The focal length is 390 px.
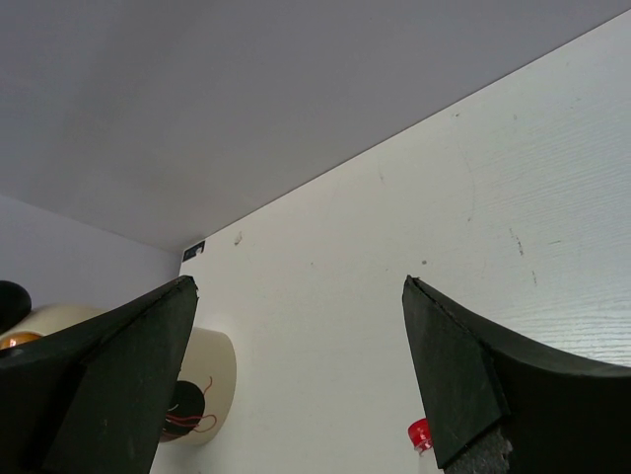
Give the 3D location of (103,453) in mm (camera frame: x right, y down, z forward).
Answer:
(-47, 46, 83)

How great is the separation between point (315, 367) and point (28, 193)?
2.371 ft

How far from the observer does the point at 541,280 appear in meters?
0.368

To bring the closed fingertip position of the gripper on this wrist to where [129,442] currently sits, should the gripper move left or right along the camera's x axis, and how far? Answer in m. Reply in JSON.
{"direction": "left", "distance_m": 0.040}

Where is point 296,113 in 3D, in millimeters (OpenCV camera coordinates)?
(-28, -188, 559)

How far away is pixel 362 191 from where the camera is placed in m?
0.597

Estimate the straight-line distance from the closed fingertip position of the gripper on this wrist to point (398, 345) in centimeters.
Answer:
34.4

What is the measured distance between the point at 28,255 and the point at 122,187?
10.87 inches

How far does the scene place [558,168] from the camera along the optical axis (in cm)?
39.1

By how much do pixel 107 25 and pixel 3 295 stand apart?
379 millimetres

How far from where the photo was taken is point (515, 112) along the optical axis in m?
0.449

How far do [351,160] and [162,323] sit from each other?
561mm

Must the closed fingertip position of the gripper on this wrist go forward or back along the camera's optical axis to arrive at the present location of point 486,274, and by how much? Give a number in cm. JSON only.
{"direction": "forward", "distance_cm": 26.0}

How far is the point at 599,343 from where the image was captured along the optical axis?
12.53 inches

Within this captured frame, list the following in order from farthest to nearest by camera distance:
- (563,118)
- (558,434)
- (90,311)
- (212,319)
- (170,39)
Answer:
1. (212,319)
2. (90,311)
3. (170,39)
4. (563,118)
5. (558,434)

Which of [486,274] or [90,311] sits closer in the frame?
[486,274]

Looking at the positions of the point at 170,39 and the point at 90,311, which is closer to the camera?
the point at 170,39

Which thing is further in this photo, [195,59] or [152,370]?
[195,59]

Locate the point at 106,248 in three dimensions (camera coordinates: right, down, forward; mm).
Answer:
(-511, 14, 938)

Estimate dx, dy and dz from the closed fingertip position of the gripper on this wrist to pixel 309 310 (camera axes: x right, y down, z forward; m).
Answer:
(-0.004, 0.087, 0.444)

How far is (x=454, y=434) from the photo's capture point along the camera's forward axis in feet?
0.321

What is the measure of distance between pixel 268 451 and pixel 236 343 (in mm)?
211

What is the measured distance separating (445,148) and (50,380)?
1.683 ft

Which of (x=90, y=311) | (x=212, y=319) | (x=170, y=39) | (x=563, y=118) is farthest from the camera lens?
(x=212, y=319)

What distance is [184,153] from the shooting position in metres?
0.659

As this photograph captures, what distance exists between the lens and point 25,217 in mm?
835

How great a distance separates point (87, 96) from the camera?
1.818ft
